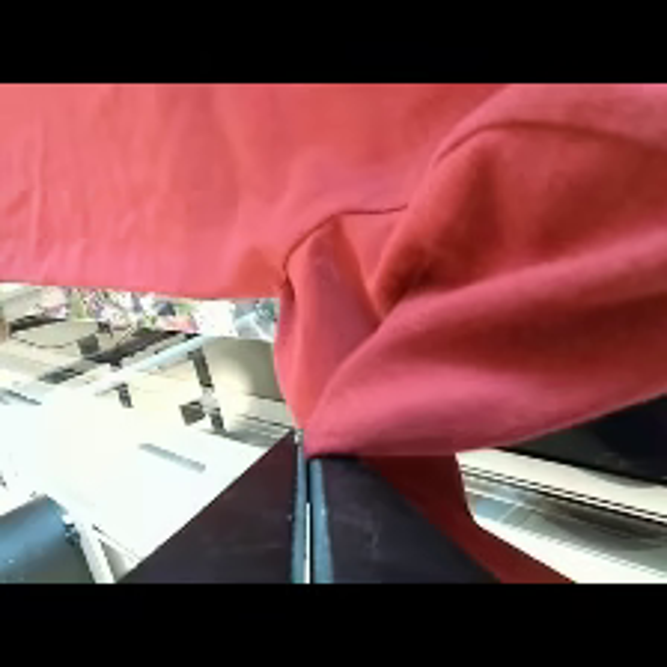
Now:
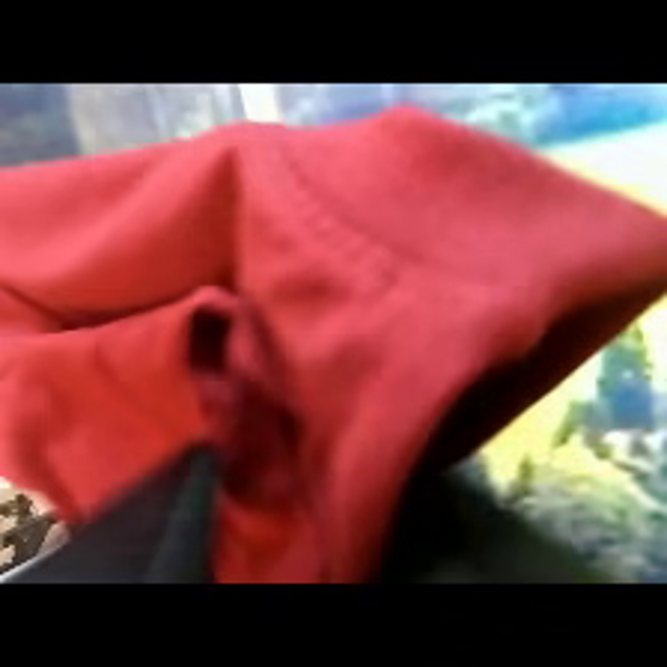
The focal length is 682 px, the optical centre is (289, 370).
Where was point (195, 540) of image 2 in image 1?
on the gripper
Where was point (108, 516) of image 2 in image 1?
on the gripper
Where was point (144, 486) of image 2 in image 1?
on the gripper
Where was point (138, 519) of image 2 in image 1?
on the gripper
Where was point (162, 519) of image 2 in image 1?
on the gripper
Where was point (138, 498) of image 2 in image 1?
on the gripper
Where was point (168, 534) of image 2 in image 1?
on the gripper
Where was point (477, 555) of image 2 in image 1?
on the gripper
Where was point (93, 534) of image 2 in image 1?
on the gripper
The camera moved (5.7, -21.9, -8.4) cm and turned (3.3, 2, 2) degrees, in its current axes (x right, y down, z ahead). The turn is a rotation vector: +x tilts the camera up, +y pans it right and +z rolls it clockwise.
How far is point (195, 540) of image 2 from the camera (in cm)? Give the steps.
Match in image 1: it moves with the camera, so can't triangulate
Depth: about 12.9 cm
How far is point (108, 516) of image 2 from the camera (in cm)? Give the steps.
Match in image 1: it moves with the camera, so can't triangulate
Depth: about 11.6 cm
